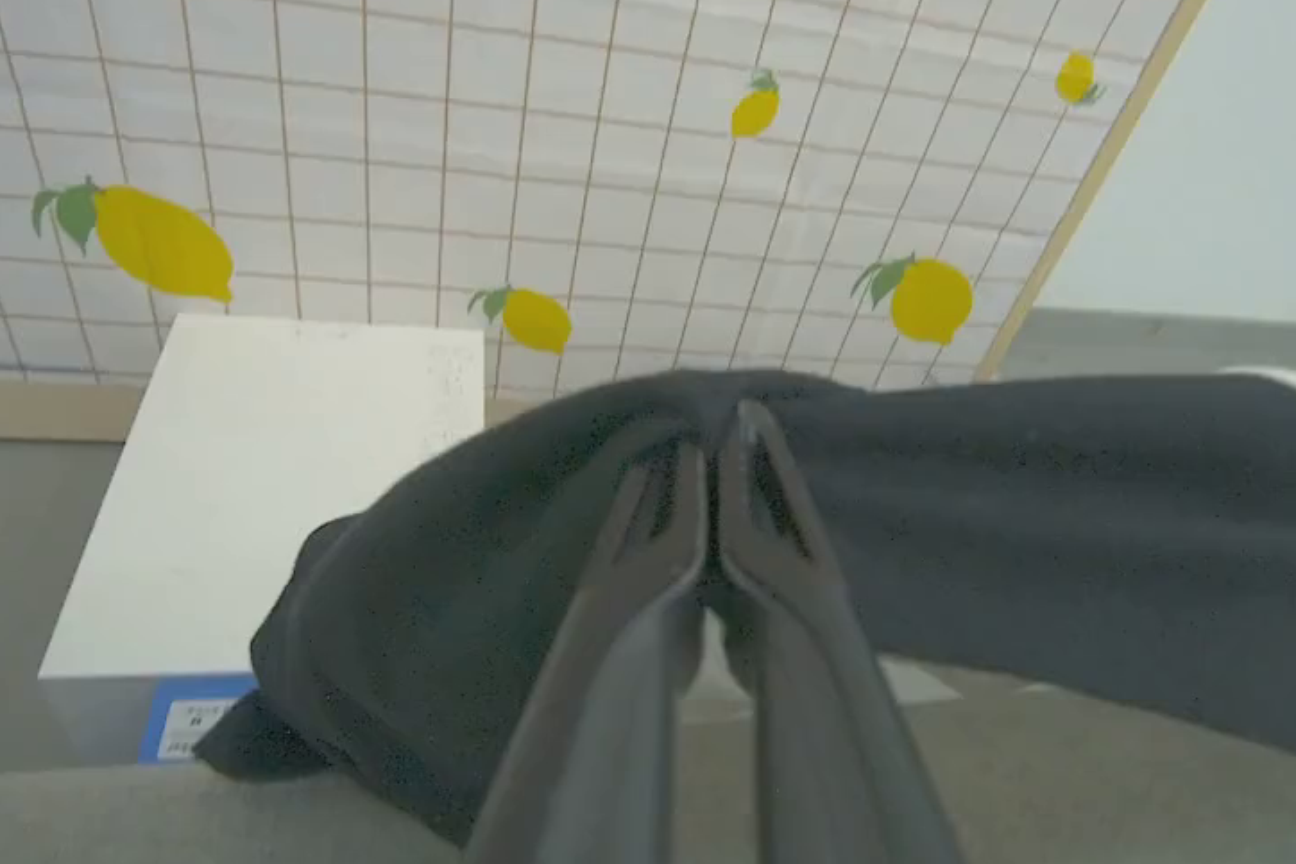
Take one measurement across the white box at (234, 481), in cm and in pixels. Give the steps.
True span ≈ 31.8 cm
Endpoints: (44, 701), (369, 326)
Apparent span = sqrt((369 - 44)^2 + (701 - 326)^2) = 496 px
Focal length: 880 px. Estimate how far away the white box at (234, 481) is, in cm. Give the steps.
Depth = focal length * true span / apparent span = 880 * 31.8 / 496 = 56.4 cm
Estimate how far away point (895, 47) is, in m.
0.602
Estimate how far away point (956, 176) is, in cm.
68.2
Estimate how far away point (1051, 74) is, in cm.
63.5
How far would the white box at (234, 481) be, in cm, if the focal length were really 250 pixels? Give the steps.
Depth = focal length * true span / apparent span = 250 * 31.8 / 496 = 16.0 cm
